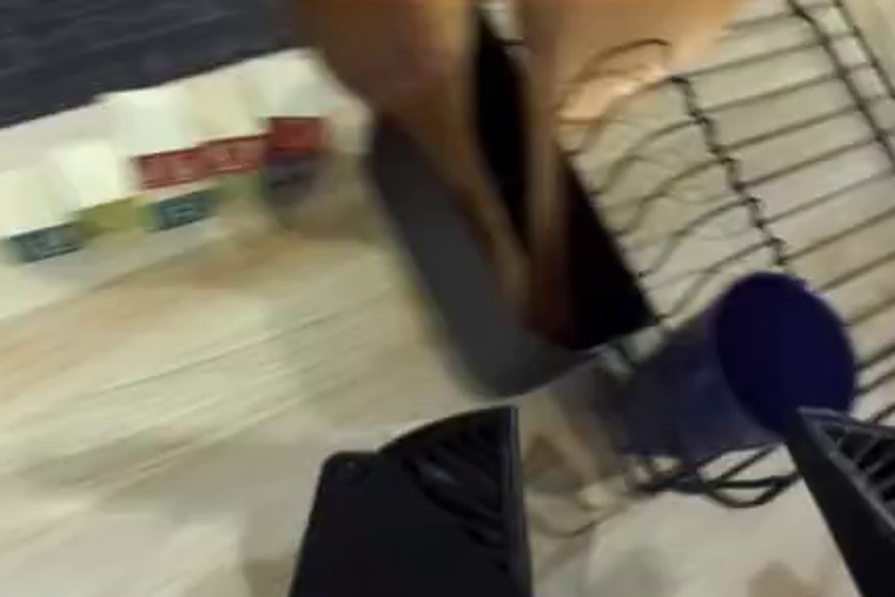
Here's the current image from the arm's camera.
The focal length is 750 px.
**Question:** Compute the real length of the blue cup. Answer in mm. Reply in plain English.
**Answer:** Best guess, 116 mm.

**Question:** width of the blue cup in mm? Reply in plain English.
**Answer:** It measures about 59 mm.

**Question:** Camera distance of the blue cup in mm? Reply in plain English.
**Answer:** It's about 373 mm away.

